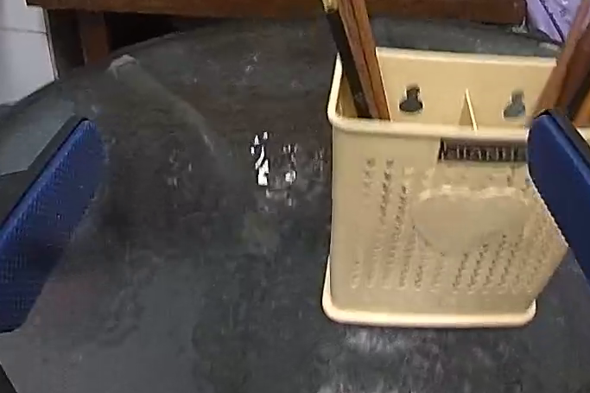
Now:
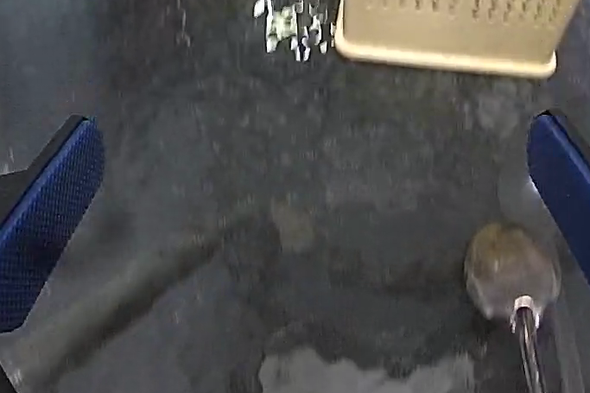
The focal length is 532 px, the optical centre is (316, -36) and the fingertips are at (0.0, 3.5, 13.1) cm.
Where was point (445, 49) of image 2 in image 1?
[427, 313]
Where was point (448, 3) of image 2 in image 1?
[430, 282]
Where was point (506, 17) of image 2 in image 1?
[485, 287]
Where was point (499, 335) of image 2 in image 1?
out of view
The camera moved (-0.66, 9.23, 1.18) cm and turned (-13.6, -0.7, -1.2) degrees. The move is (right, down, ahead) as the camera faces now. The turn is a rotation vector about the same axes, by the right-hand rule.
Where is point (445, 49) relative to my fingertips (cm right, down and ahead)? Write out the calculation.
In image 1: (427, 313)
Lens distortion: too large to triangulate
Estimated depth ≈ 29.0 cm
Right of the camera ≈ 7.2 cm
Down from the camera ≈ 4.8 cm
Offset = (right, down, depth) - fingertips = (7.2, 4.8, 29.0) - (0.0, 3.5, 13.1) = (7.2, 1.3, 15.9) cm
Between the fingers? no
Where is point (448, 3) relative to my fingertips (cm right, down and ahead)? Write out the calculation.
In image 1: (430, 282)
Lens distortion: too large to triangulate
Estimated depth ≈ 27.3 cm
Right of the camera ≈ 6.9 cm
Down from the camera ≈ 2.1 cm
Offset = (right, down, depth) - fingertips = (6.9, 2.1, 27.3) - (0.0, 3.5, 13.1) = (6.9, -1.4, 14.2) cm
Between the fingers? no
